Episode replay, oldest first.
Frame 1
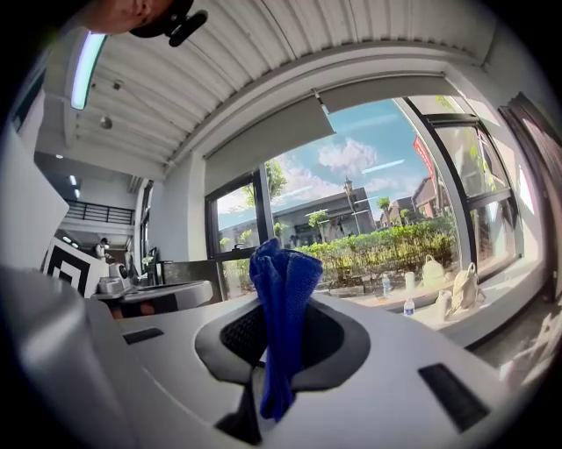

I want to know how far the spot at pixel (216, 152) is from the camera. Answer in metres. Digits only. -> 1.66
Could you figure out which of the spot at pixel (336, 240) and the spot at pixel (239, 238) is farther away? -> spot at pixel (239, 238)
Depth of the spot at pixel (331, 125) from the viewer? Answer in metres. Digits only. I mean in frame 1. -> 0.97
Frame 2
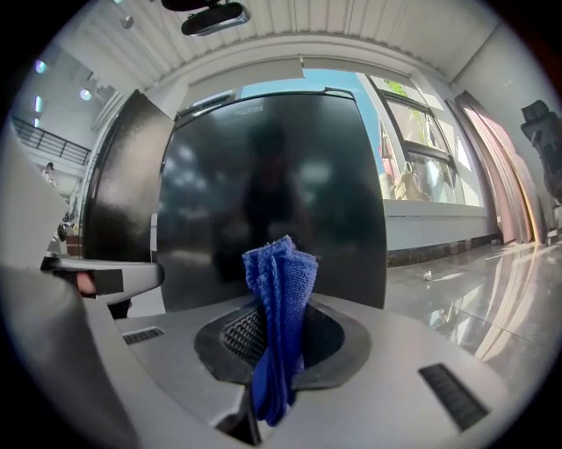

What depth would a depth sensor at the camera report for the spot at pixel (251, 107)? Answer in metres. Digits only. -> 0.19
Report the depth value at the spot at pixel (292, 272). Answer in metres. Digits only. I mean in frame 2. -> 0.08
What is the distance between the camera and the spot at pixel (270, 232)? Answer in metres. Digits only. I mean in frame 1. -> 1.24
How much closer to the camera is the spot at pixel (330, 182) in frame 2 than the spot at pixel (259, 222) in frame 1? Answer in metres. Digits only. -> 1.09
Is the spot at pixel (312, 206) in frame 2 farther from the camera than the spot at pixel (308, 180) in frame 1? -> nope
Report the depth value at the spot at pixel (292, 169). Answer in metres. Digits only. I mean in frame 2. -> 0.17
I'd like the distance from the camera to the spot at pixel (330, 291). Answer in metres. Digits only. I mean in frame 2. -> 0.16
